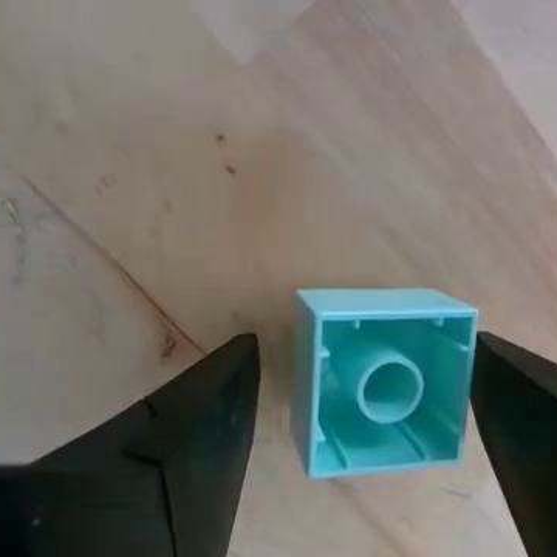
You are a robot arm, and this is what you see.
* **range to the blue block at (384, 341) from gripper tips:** 0.7 centimeters
